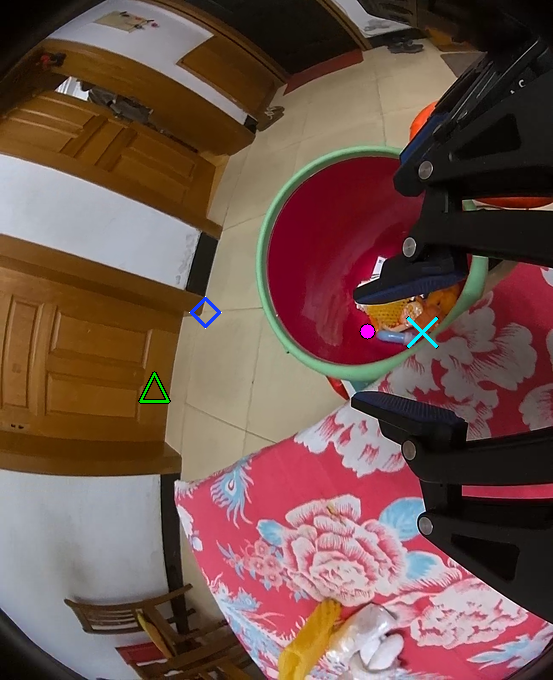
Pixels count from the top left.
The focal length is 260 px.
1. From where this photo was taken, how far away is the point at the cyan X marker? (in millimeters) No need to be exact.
roughly 357 millimeters
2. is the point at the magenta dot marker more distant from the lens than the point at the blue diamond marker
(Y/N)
N
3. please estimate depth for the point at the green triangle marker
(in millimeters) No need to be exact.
roughly 1341 millimeters
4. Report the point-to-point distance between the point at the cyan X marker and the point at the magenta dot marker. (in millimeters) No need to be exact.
roughly 108 millimeters
